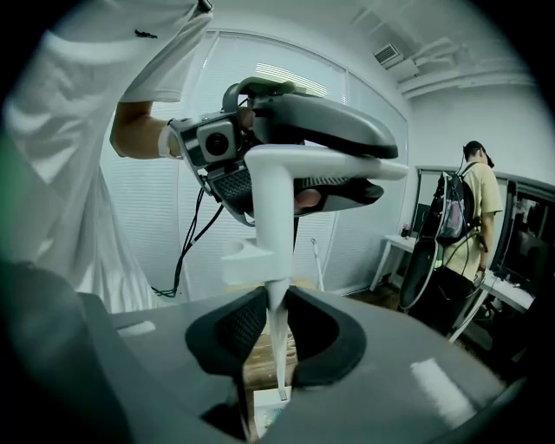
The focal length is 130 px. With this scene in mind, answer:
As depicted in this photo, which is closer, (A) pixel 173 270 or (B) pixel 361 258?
(A) pixel 173 270

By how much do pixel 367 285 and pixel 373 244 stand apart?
66.5cm

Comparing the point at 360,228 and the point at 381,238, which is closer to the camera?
the point at 360,228

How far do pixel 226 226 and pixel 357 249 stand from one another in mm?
1312

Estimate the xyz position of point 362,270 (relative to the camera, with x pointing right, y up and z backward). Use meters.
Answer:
(1.070, -0.579, -1.401)

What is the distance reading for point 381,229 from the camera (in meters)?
1.316

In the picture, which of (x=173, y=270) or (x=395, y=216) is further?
(x=395, y=216)

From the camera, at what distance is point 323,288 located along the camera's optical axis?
2.238ft

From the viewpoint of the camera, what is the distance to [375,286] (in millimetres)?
1411

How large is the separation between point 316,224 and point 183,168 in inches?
41.40

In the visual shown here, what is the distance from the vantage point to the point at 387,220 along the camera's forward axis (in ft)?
4.323

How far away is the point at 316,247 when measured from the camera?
2.398ft

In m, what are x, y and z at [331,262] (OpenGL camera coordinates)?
(0.548, -0.380, -1.196)

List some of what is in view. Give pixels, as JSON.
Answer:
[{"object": "backpack", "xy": [469, 208]}]

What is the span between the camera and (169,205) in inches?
28.98

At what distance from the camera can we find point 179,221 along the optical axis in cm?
77.7

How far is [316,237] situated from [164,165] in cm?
124.6

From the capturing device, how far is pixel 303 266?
110.9 centimetres
